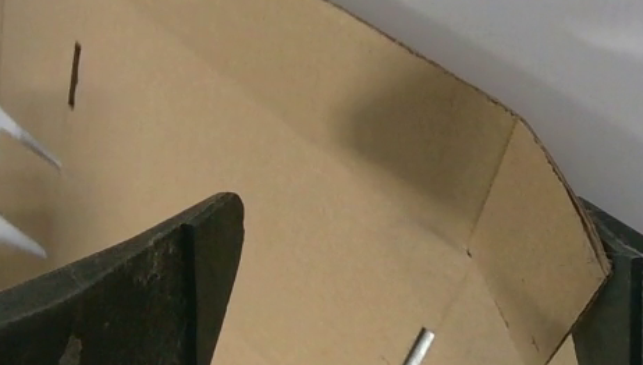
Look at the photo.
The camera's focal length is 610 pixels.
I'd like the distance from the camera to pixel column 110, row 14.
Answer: 23.6 cm
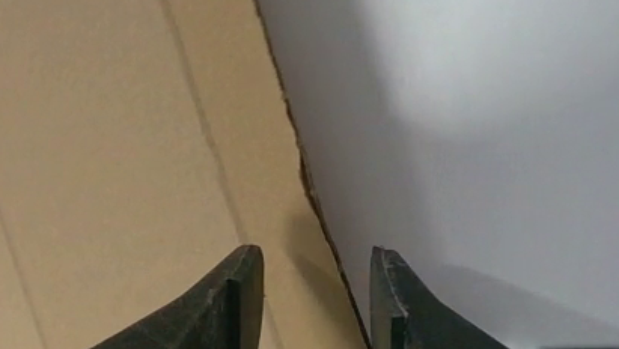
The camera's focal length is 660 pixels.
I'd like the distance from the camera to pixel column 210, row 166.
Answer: 18.3 cm
